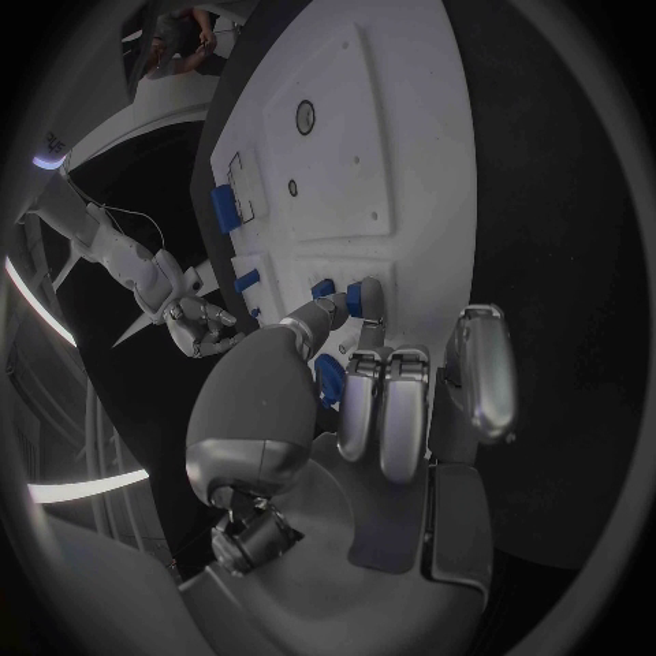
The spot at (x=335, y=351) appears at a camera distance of 22.9 cm.
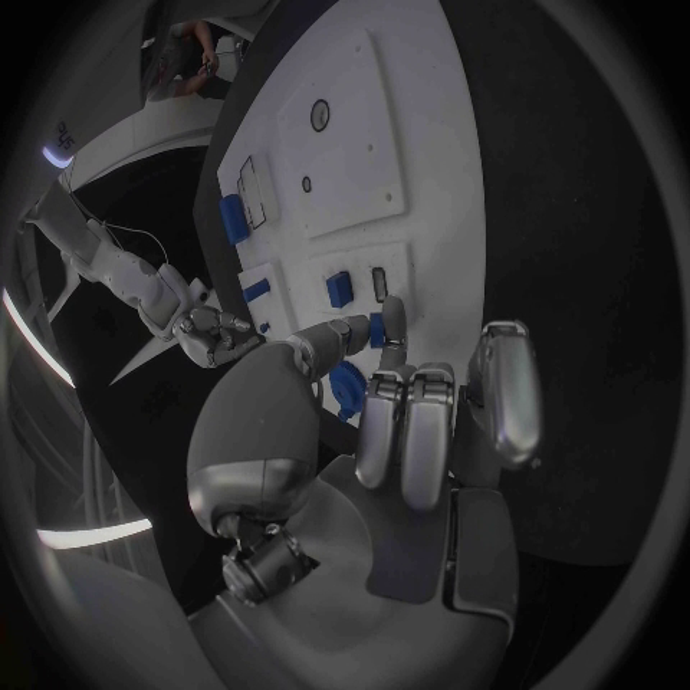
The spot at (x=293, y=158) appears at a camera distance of 14.8 cm.
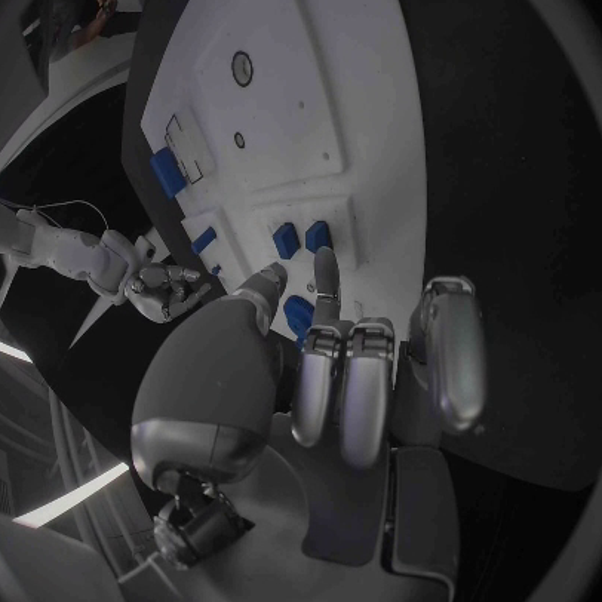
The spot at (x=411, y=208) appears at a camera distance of 11.4 cm.
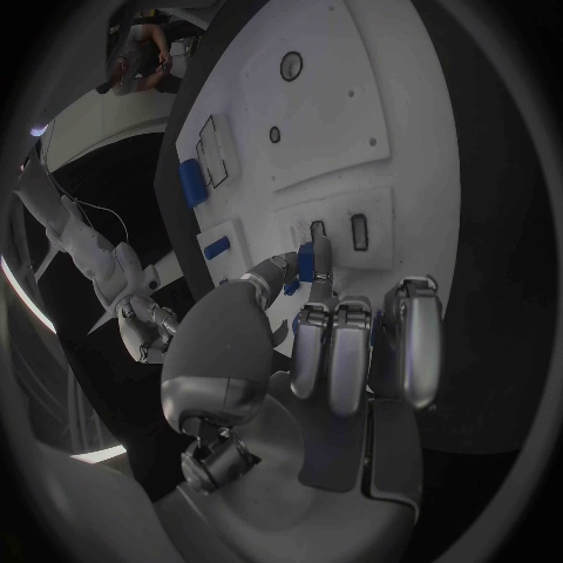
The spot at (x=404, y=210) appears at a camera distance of 9.2 cm.
